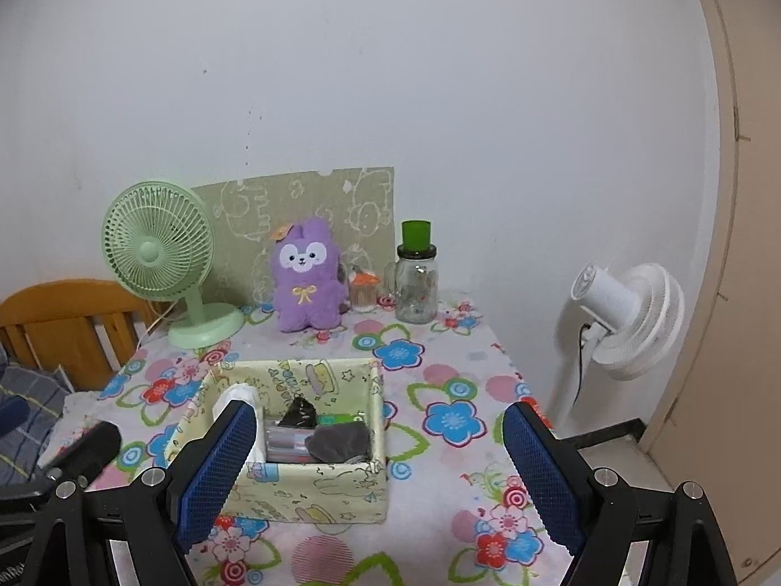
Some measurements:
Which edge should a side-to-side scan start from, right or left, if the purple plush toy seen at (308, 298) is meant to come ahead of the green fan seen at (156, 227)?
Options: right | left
right
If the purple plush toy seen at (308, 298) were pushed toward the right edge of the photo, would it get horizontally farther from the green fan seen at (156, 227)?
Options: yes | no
yes
